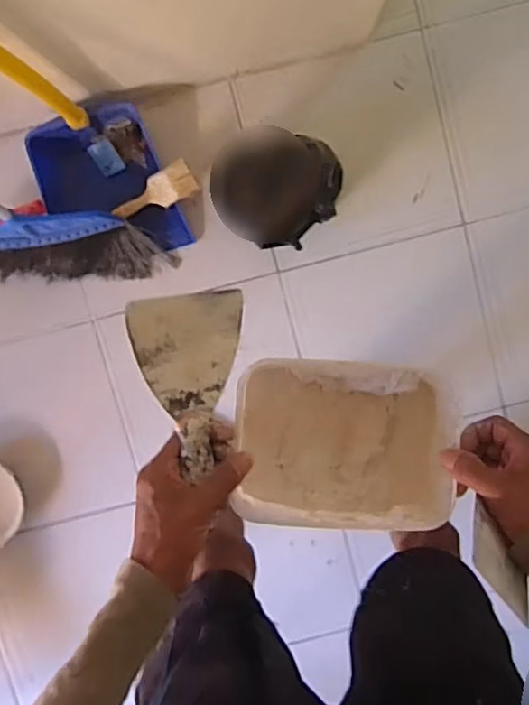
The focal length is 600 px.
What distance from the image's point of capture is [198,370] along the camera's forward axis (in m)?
0.470

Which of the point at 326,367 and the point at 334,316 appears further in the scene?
the point at 334,316

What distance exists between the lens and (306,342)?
126.9cm

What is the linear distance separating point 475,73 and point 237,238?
0.578 m

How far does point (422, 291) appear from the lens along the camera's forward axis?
1259mm

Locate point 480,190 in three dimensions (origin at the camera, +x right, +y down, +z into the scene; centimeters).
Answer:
(44.7, -33.3, 121.5)

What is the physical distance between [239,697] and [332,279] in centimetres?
85.1

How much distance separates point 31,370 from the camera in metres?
1.311

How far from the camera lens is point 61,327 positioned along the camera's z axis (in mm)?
1279

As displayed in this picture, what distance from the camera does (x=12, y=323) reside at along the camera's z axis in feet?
4.157

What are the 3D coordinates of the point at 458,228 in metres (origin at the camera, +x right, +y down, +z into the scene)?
(0.404, -0.257, 1.229)

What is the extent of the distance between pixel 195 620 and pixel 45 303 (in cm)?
79.2

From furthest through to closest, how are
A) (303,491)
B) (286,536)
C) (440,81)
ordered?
(286,536), (440,81), (303,491)

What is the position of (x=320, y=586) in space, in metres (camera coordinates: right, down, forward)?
(0.124, 0.508, 1.294)

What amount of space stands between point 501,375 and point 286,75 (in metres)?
0.760

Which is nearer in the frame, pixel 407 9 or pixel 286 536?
pixel 407 9

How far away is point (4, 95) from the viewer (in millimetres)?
1160

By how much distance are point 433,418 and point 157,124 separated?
0.933m

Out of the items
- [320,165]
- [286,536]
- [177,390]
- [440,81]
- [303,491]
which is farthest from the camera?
[286,536]

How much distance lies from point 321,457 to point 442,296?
80.7 cm

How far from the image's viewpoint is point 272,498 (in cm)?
54.9

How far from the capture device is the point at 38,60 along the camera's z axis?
3.192 feet

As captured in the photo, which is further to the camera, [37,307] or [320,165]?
[37,307]
